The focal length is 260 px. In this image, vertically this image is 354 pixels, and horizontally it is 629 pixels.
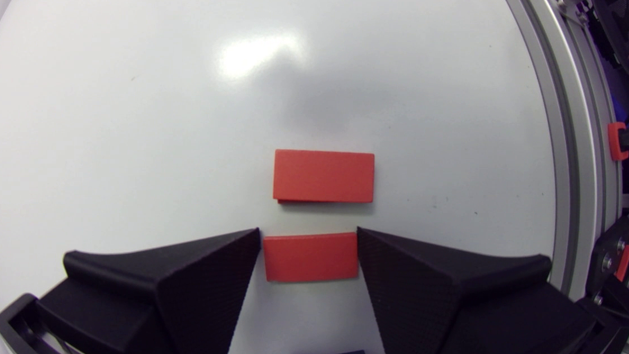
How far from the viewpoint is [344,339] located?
114 millimetres

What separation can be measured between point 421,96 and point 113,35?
0.658 ft

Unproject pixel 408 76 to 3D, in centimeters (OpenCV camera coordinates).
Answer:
(4.9, -5.1, 11.8)

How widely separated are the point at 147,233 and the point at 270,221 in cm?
6.9

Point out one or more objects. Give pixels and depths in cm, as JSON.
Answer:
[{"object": "red brick", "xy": [310, 257], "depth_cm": 11.5}]

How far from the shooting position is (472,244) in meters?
0.12

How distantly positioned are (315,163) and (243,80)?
0.06 m

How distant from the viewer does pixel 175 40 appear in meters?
0.12

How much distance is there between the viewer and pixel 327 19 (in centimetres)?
11.7

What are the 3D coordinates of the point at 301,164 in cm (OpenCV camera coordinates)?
(-0.5, -0.5, 10.5)

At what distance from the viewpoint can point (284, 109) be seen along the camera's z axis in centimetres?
11.6

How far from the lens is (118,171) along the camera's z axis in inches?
4.44

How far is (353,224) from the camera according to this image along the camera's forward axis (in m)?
0.12

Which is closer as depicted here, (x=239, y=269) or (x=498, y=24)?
(x=239, y=269)

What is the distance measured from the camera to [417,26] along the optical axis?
0.390ft

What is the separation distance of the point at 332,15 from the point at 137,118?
0.397 ft
